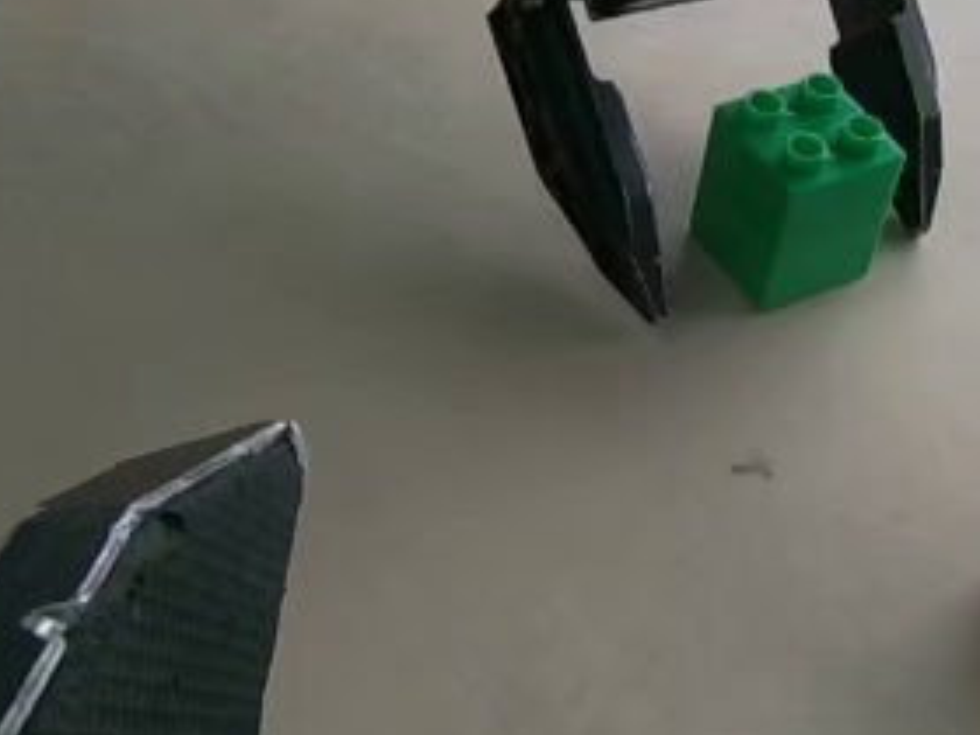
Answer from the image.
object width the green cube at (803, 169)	5.0cm
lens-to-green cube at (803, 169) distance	28.4cm
